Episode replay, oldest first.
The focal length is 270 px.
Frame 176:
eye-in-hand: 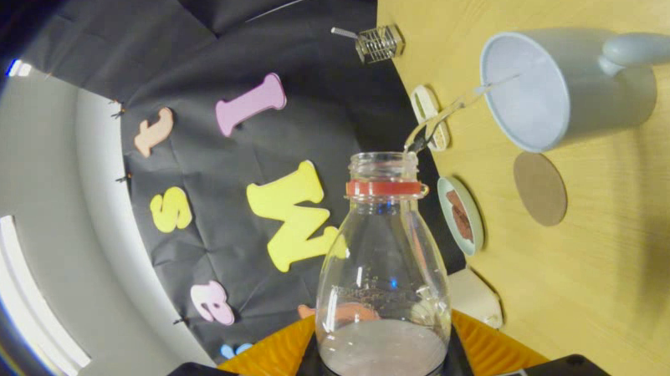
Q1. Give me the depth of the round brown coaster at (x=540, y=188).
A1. 250 mm.

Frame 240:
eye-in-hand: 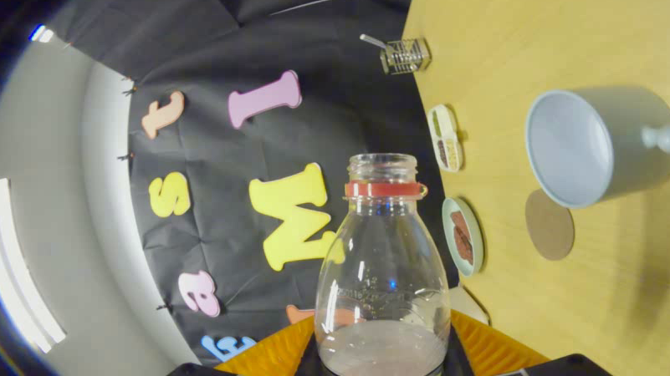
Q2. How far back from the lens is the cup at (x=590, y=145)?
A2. 102 mm.

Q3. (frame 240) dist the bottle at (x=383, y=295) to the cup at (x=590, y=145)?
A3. 145 mm.

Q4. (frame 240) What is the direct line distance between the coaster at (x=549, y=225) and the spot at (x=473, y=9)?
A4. 378 mm.

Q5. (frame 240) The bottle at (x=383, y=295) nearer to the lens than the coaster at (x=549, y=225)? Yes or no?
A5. Yes.

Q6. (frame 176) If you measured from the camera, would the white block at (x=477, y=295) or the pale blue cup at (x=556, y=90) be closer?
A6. The pale blue cup.

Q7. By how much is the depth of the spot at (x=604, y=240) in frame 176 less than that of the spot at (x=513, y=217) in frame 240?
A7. 211 mm.

